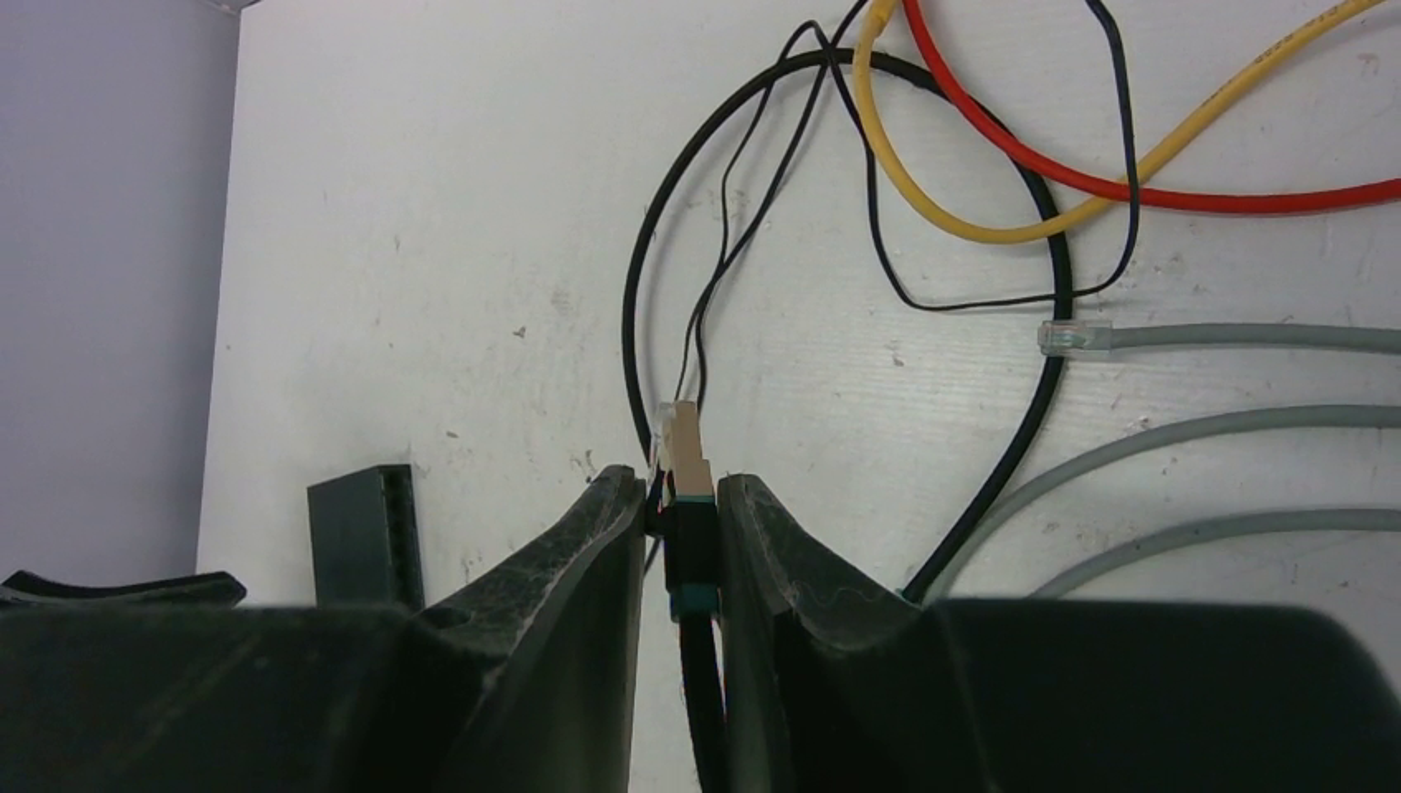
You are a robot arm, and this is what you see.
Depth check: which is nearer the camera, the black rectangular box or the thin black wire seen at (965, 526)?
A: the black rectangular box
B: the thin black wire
B
